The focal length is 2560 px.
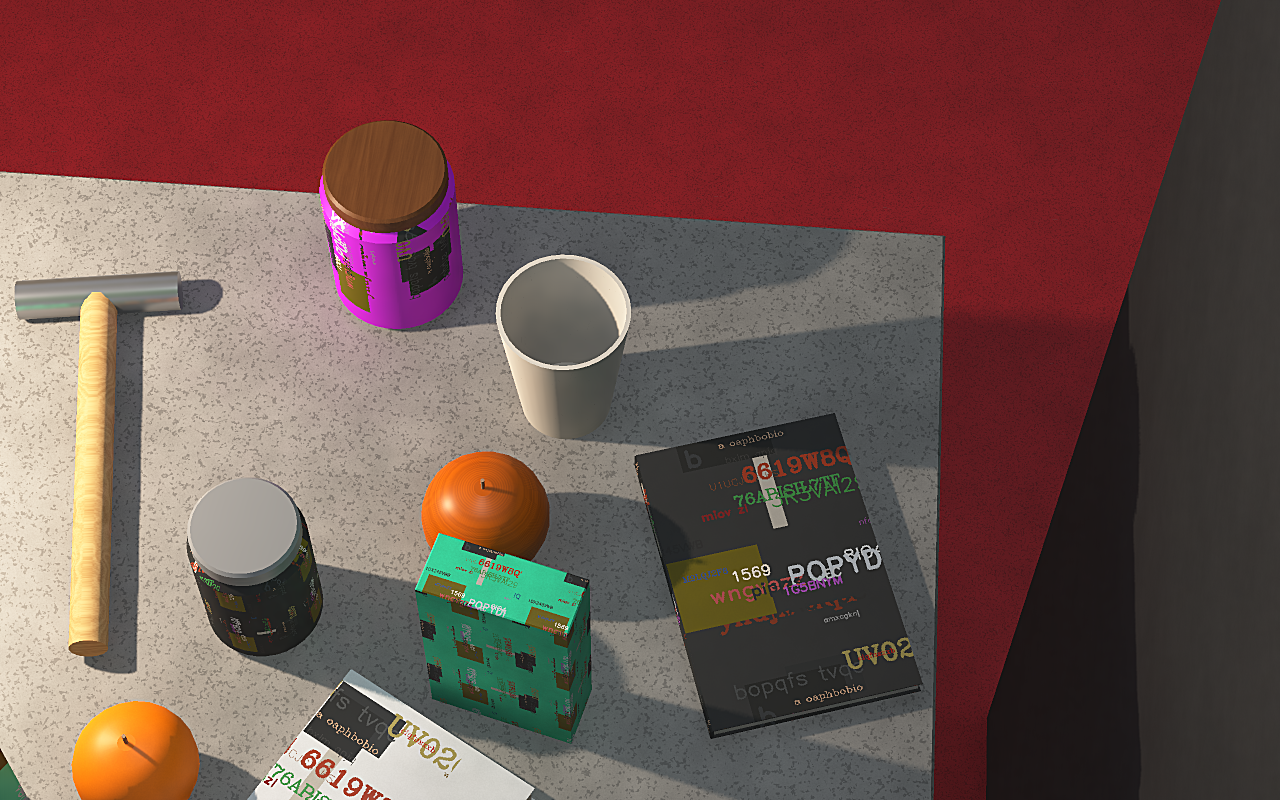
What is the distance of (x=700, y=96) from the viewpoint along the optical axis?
2937 millimetres

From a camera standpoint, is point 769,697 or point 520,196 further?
point 520,196

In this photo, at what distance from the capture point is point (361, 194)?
5.419 ft

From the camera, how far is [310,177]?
2877 millimetres

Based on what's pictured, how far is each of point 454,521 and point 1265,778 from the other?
545 millimetres

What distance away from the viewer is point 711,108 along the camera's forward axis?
2929mm

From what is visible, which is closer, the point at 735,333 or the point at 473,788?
the point at 473,788

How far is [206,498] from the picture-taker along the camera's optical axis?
1.560 metres

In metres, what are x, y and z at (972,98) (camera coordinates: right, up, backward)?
(0.382, 0.346, -2.939)

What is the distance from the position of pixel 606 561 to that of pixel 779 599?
0.383ft

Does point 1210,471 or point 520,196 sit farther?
point 520,196

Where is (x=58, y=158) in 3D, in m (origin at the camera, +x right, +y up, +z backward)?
(-0.656, 0.272, -2.887)

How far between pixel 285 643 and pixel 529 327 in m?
0.263

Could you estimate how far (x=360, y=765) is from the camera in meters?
1.576

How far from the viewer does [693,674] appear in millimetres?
1627

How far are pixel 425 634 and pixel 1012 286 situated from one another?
1.414 metres

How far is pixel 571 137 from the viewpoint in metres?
2.907
